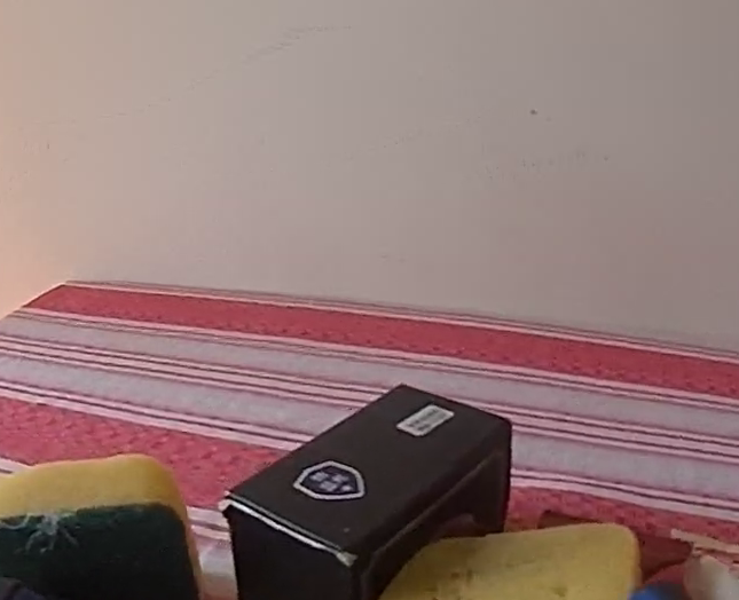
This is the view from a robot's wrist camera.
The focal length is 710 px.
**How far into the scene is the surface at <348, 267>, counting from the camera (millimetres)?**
Depth: 490 millimetres.

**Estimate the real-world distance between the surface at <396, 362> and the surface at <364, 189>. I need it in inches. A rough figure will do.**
About 5 inches.

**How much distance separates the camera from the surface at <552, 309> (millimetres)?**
462 millimetres from the camera.

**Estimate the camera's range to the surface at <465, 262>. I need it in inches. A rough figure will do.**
About 18 inches from the camera.

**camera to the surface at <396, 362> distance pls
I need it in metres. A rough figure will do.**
0.40 metres from the camera.

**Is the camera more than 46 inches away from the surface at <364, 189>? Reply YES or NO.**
NO

